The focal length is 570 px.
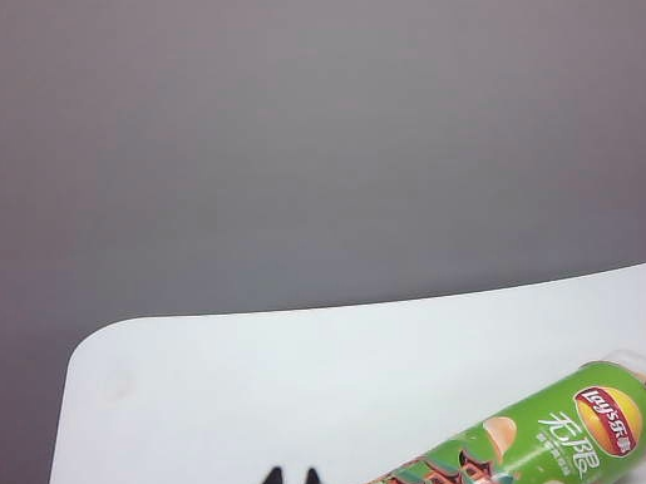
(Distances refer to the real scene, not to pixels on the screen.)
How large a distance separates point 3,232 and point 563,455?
0.725m

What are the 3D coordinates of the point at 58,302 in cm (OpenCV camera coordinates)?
(-37.9, 8.8, 83.5)

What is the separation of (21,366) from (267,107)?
0.543 meters

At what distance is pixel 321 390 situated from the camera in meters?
0.418

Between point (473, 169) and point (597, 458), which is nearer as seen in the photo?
point (597, 458)

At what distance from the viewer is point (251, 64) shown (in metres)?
0.715

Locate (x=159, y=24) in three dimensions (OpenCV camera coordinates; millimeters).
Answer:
(-185, -247, 670)

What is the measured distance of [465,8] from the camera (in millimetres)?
736

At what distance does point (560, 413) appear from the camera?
31.2 cm

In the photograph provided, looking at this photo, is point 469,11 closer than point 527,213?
Yes

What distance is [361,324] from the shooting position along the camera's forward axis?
0.488m

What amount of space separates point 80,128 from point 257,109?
0.214 metres

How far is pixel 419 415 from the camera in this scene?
1.304ft

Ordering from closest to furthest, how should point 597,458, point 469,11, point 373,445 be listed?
1. point 597,458
2. point 373,445
3. point 469,11

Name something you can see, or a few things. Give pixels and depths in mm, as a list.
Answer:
- tub (526, 462): 286 mm

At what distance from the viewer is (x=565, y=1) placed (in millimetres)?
760

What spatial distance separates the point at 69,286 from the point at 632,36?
876mm

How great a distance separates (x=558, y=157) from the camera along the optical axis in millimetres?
890
